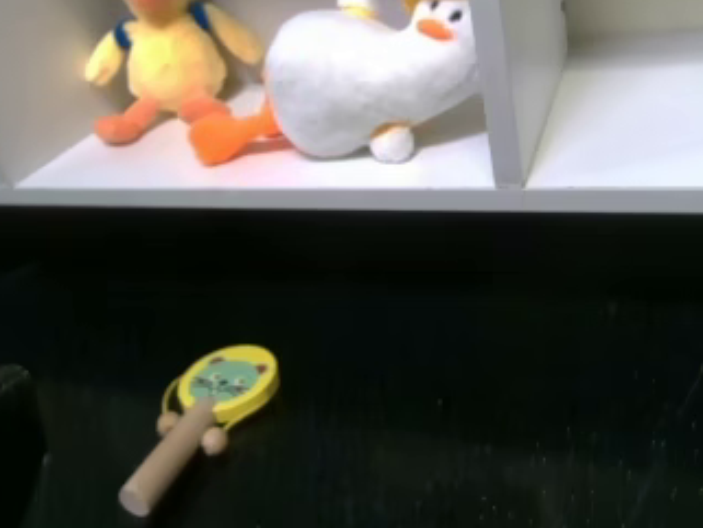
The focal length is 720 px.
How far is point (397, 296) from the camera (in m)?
0.406
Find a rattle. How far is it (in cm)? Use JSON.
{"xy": [228, 382], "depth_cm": 35.0}
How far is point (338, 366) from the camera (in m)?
0.364
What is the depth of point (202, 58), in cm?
48.0
